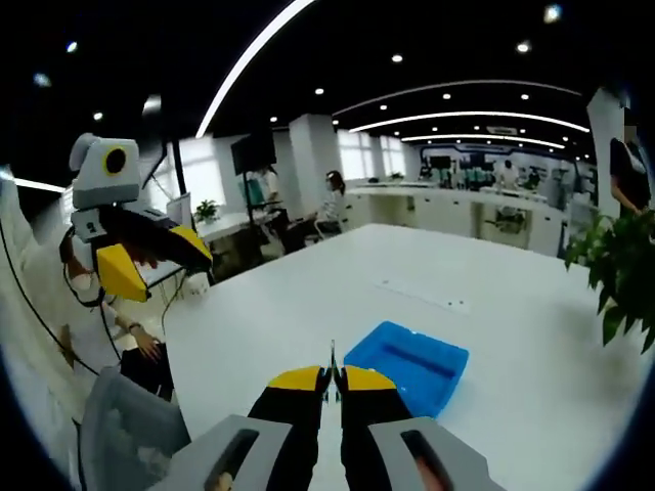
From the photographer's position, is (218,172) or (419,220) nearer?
(419,220)

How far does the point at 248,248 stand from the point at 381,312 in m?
2.29

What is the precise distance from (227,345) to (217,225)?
2.24 m

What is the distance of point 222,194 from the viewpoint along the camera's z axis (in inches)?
154.76

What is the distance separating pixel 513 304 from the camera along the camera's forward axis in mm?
395

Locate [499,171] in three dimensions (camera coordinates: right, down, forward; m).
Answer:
(3.929, -2.129, 3.543)

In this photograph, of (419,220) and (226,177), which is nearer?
(419,220)

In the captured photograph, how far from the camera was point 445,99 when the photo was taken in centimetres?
294.8

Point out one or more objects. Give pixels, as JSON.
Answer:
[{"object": "tweezers", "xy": [333, 358]}]

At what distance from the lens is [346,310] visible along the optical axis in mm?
504

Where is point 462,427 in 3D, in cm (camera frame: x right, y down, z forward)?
(18.2, 22.7, 19.2)

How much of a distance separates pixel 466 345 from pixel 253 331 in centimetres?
45.4

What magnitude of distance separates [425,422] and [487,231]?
4.20 meters

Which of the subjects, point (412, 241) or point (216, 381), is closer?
point (216, 381)

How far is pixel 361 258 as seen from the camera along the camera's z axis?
0.79 metres

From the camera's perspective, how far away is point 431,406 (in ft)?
0.67

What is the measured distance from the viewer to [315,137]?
12.141 ft

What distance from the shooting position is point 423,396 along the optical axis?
26.0 cm
